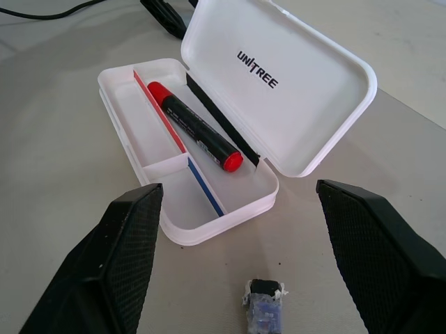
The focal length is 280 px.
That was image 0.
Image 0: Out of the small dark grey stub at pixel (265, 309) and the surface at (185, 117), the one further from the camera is the surface at (185, 117).
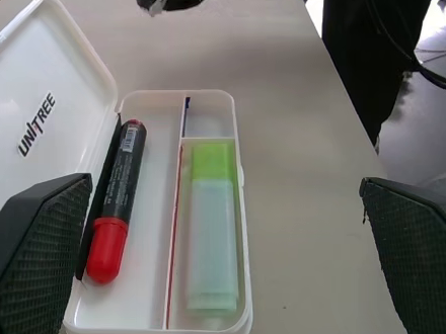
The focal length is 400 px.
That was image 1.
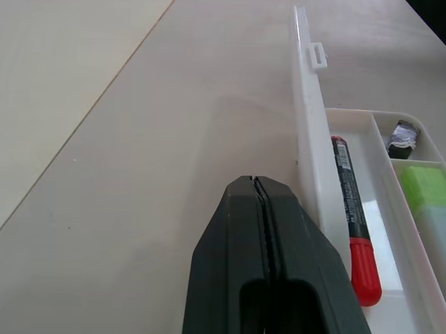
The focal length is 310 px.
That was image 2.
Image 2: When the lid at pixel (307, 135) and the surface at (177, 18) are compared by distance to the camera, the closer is the lid at pixel (307, 135).
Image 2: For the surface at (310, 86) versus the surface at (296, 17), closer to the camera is the surface at (310, 86).
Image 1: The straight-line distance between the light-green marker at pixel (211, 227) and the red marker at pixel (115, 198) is 56 millimeters.
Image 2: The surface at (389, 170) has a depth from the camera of 202 millimeters.
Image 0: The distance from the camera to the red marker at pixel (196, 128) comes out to 234 millimeters.
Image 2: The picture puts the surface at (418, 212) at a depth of 178 millimeters.
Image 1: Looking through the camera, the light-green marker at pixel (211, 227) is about 215 millimeters away.
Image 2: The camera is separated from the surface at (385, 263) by 164 millimeters.
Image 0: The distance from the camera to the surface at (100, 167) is 217 millimeters.
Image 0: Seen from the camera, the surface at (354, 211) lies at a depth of 78 millimeters.
